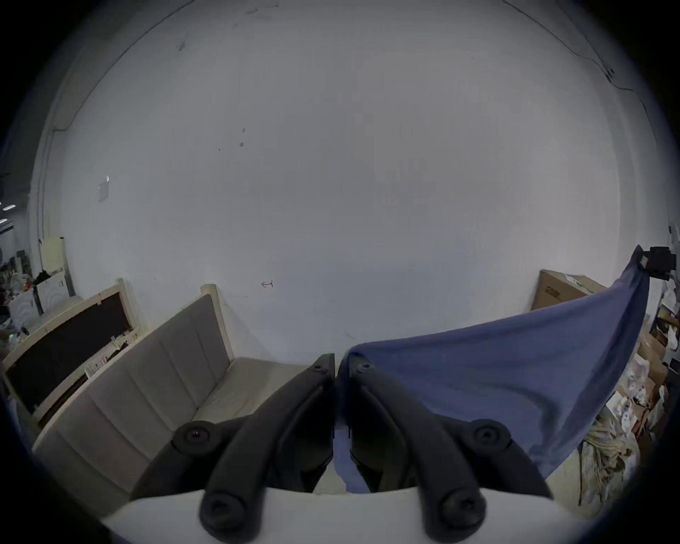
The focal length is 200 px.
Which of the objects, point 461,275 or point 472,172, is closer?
point 472,172

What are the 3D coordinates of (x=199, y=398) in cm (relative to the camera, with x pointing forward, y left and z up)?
(54.2, 53.6, -48.0)

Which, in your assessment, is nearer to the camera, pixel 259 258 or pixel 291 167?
pixel 291 167

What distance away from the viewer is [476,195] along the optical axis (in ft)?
1.906

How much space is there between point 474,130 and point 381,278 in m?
0.669

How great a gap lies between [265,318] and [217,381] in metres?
0.366

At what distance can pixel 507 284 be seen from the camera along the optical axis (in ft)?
2.193

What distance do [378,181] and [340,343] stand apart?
0.627 m

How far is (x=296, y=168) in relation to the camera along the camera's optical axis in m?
0.607

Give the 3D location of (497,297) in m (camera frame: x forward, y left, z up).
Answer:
(0.687, -0.672, -0.104)

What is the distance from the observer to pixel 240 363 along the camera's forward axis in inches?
32.10

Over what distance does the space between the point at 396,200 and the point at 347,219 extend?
6.87 inches

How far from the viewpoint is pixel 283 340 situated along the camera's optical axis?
0.816m

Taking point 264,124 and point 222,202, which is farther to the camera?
point 222,202

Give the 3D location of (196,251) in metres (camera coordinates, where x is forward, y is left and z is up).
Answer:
(0.724, 0.621, 0.092)

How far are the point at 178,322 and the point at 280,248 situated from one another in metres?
0.454

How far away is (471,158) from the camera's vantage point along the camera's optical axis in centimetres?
54.2

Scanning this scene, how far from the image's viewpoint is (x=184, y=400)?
0.467 m

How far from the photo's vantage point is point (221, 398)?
0.599 m

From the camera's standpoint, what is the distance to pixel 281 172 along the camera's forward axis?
0.614 metres

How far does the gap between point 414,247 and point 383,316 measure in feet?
0.927
